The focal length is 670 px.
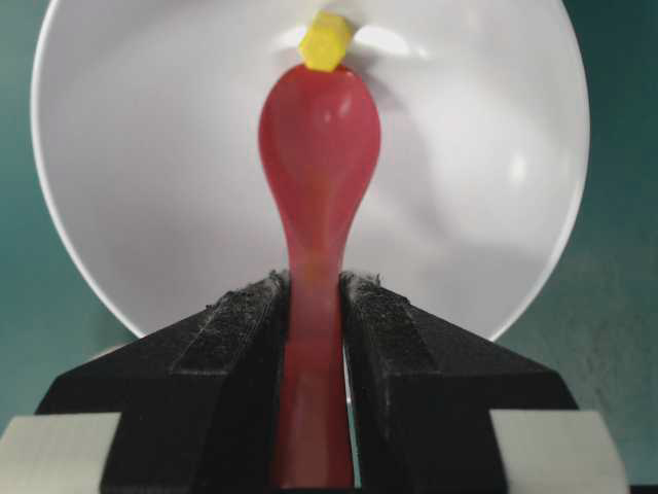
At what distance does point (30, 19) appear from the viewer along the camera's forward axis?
0.880 feet

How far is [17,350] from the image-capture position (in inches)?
12.18

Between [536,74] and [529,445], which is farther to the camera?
[536,74]

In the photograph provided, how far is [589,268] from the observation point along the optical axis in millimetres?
247

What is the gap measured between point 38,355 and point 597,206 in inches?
9.79

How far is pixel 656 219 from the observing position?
24.4 centimetres

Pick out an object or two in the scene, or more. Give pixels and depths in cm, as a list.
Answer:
- pink-red spoon [318, 154]: 18.2 cm

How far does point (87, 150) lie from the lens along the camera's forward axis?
220 mm

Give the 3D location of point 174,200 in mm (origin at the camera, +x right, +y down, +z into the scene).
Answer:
(-54, -20, 239)

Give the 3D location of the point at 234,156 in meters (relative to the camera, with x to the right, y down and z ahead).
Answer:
(-0.033, -0.037, 0.246)

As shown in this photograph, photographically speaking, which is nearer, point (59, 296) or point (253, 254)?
point (253, 254)

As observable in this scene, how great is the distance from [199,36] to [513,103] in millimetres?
109

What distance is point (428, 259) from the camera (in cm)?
22.3

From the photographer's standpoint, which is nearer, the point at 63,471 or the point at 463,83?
the point at 63,471

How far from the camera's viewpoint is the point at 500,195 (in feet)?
0.675

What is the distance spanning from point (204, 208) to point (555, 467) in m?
0.190

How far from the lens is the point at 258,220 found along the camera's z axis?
9.78 inches

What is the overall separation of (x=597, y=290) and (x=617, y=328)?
0.67 inches
